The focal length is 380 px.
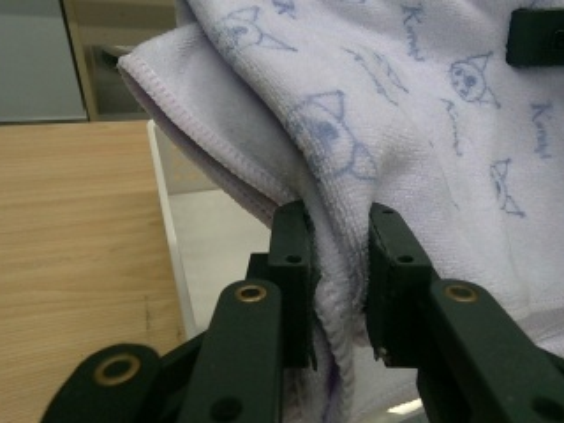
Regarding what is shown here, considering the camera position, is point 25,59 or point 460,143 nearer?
point 460,143

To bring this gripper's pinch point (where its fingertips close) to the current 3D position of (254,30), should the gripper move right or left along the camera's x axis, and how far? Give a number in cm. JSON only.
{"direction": "left", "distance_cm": 2.1}

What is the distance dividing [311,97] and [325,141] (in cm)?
1.2

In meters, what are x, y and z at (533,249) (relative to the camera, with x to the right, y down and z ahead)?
(0.107, 0.016, 0.158)

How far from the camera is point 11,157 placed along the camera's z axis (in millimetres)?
391

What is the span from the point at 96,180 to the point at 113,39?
3.507ft

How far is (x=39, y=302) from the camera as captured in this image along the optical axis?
0.282 meters

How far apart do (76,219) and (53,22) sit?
1077mm

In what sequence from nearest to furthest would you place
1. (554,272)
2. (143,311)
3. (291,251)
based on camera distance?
(291,251)
(554,272)
(143,311)

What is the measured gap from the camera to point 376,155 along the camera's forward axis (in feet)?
0.316

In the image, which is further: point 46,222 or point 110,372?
point 46,222

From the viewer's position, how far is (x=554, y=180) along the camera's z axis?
16.6 centimetres

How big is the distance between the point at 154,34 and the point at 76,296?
1.225 m

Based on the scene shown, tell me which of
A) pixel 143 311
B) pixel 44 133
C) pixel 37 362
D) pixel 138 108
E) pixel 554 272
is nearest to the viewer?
pixel 554 272

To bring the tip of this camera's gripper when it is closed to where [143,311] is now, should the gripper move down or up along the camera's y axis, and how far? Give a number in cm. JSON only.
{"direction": "down", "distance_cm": 6.9}

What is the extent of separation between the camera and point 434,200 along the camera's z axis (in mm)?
119

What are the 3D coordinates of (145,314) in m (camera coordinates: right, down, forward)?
(-0.102, 0.077, 0.288)

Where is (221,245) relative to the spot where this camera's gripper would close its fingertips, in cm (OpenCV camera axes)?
(-6.8, 2.4, 23.3)

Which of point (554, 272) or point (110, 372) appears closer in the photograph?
point (110, 372)

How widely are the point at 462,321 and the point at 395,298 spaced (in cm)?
1.6

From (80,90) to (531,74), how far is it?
4.627 feet

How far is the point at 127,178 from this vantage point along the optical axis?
39.5 centimetres

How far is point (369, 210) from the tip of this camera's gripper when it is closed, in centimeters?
2.1

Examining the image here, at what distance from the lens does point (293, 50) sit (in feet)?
0.333

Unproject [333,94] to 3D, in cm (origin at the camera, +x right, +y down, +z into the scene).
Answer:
(1.3, -3.0, 9.6)

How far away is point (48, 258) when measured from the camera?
1.020 ft

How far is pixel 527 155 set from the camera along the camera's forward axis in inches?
6.56
